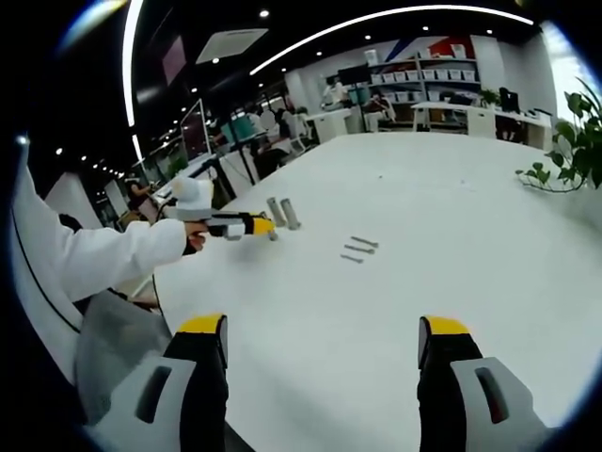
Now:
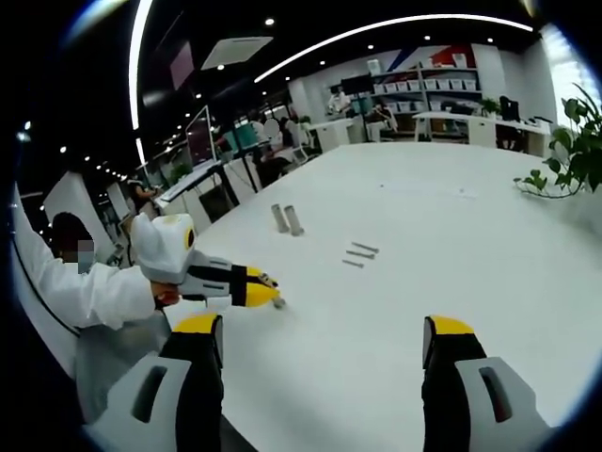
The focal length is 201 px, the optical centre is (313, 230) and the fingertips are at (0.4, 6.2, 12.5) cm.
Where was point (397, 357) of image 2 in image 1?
[393, 356]
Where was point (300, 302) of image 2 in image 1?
[298, 299]
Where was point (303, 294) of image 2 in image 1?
[300, 291]
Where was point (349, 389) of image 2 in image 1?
[346, 389]
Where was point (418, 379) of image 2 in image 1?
[413, 380]
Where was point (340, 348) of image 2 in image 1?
[338, 348]
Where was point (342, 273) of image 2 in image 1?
[340, 268]
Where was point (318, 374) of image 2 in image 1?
[316, 374]
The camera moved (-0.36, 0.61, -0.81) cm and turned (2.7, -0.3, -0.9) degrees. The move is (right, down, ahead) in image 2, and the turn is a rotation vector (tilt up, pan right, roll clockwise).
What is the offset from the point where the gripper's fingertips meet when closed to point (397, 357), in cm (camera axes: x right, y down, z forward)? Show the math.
In image 1: (393, 356)
Lens distortion: large, but it mostly cancels out here
Corrected for the turn = (393, 356) rotated by (-2.7, 0.3, 0.9) degrees = (395, 371)
Parallax in y = 371 - 357 = 14 px
Pixels from centre = 371 - 230 = 141 px
Depth = (focal length × move down - pixels from centre × move ahead) / parallax = (201 × 0.61 - 141 × (-0.81)) / 14 = (122.61 - (-114.21)) / 14 = 236.82 / 14 = 16.9 cm
Right of the camera ≈ 8.9 cm
Down from the camera ≈ 13.5 cm
Offset = (right, down, depth) - fingertips = (8.9, 13.5, 16.9) - (0.4, 6.2, 12.5) = (8.5, 7.3, 4.4) cm
Would closing now pinch that exact spot? no
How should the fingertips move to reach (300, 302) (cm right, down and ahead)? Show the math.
In image 1: (298, 299)
Lens distortion: small
Corrected for the turn = (298, 299) rotated by (-2.7, 0.3, 0.9) degrees = (298, 309)
Parallax in y = 309 - 302 = 7 px, too small to triangulate
Estimated depth ≈ 27.5 cm
Right of the camera ≈ -1.9 cm
Down from the camera ≈ 10.4 cm
Offset = (right, down, depth) - fingertips = (-1.9, 10.4, 27.5) - (0.4, 6.2, 12.5) = (-2.3, 4.2, 15.0) cm
Would closing now pinch that exact spot? no
